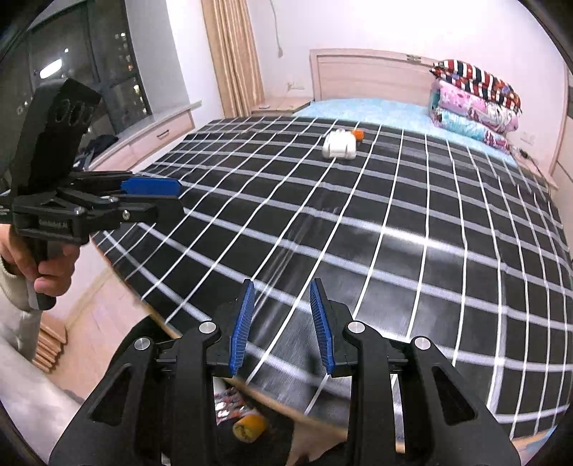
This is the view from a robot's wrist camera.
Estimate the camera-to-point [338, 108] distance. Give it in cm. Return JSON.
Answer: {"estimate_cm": 140.6}
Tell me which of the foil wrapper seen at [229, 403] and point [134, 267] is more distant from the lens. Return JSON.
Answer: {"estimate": "foil wrapper seen at [229, 403]"}
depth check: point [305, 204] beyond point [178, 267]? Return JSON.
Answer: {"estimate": true}
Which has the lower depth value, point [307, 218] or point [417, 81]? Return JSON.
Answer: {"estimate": "point [307, 218]"}
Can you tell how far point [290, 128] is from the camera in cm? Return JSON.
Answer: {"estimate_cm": 42.9}
